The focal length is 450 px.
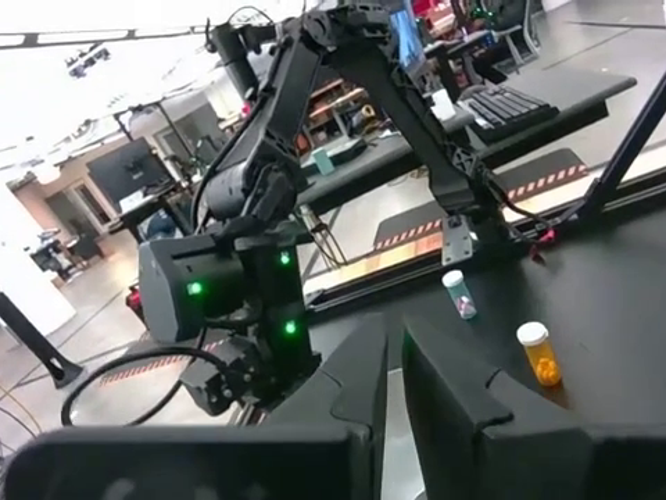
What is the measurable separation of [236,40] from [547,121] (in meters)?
0.67

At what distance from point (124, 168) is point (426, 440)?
13.991 ft

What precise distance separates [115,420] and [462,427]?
3.22 metres

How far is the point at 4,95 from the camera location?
4423mm

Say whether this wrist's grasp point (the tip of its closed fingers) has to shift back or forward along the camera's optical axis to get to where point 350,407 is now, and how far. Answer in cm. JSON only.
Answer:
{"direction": "back", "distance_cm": 4.7}

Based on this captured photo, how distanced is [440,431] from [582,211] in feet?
2.15

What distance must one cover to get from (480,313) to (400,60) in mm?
333

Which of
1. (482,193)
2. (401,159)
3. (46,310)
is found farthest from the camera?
(46,310)

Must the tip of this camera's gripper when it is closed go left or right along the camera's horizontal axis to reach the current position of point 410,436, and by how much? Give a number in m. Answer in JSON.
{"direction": "right", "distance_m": 0.065}

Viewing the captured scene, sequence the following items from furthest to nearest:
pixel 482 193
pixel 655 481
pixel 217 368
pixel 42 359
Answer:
pixel 42 359 > pixel 482 193 > pixel 217 368 > pixel 655 481

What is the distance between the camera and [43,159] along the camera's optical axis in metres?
4.81

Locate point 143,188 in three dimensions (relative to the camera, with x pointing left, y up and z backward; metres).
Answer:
(1.626, 0.532, -3.943)

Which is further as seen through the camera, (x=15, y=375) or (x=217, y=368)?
(x=15, y=375)

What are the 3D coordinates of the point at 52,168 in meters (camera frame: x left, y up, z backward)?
(2.965, 0.858, -4.861)

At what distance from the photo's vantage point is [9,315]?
3555mm

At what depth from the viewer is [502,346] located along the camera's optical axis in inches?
20.26

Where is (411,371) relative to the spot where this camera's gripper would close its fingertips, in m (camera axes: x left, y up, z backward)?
(-0.001, -0.004, 0.020)

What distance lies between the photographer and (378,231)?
3.15 meters

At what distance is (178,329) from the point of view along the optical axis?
32.2 centimetres

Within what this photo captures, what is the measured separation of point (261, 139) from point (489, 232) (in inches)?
16.49

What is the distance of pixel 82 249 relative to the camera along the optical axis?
16.626 ft

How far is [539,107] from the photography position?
3.049 feet

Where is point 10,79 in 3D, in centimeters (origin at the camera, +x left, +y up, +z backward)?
(298.9, 157.8, -428.5)

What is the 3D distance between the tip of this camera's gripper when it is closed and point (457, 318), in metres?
0.52

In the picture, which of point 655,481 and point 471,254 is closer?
point 655,481

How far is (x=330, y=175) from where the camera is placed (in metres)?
1.05

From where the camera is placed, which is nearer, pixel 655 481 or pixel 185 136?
pixel 655 481
